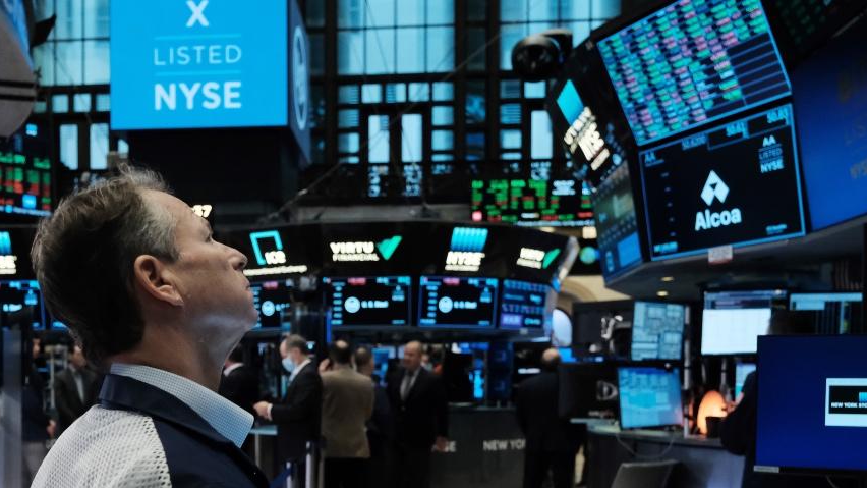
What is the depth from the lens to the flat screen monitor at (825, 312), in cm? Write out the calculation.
Edges: (788, 308), (860, 308)
Actual size across the line of sight ~ 35.2 cm
Size in pixels = 860 - 788 = 72 px
Focal length ~ 1020 px
Depth = focal length * actual size / size in pixels = 1020 * 35.2 / 72 = 498.7 cm
